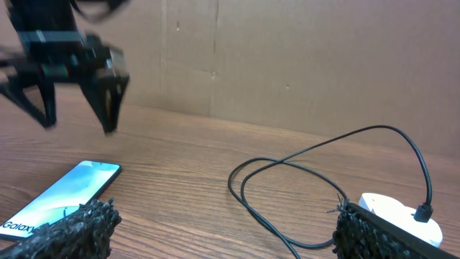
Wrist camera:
Judging by the picture, is the gripper right of the phone seen at (80, 186) or left of it? Right
Along the horizontal axis of the image, is the phone seen at (80, 186) left or right of the white plug seen at (420, 229)? Left
Using the white plug seen at (420, 229) as the origin, is the phone seen at (80, 186) up or down along the image's vertical axis? Up
